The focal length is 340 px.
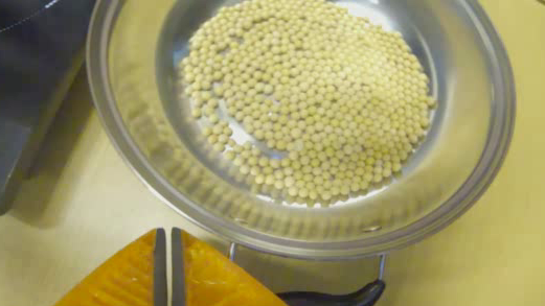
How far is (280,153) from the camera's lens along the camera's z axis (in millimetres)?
213

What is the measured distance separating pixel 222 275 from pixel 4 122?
14.8cm

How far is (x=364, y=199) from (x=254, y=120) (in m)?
0.092

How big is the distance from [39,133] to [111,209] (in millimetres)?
69

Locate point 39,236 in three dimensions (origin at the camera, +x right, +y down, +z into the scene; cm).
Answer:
(-14.0, 6.8, 16.8)

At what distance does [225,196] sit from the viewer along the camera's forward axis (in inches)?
6.78

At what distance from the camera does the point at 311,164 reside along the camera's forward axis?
0.698 ft

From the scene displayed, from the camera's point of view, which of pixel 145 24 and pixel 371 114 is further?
pixel 371 114

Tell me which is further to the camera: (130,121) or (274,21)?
(274,21)

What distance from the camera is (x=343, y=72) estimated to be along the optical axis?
23.9 centimetres

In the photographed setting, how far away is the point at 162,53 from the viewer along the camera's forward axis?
202mm

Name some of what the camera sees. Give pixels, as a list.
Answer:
- table (507,280)

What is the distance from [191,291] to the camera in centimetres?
9.9

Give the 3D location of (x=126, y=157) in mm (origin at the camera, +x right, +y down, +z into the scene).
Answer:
(-62, 3, 134)

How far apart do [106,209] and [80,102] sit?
8.9 cm

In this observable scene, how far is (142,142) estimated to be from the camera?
0.494 ft

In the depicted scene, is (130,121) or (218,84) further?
(218,84)

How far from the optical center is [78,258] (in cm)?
17.0
